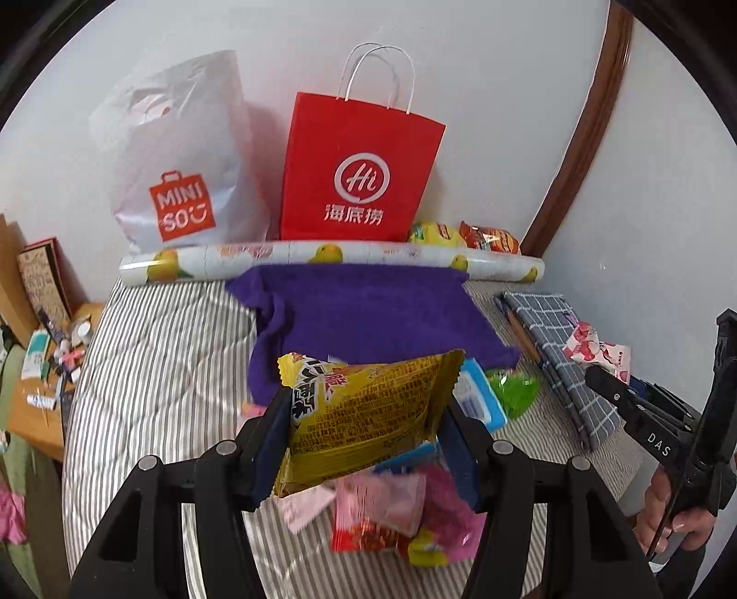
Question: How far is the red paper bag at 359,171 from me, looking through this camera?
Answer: 37.6 cm.

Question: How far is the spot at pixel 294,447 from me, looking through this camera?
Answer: 9.5 cm.

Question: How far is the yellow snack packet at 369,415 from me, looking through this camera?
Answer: 9.6 cm.

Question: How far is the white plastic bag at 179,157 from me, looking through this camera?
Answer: 25.3 cm.

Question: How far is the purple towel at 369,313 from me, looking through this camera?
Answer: 40.7 cm.

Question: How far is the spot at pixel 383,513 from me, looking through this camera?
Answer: 17.6 cm.

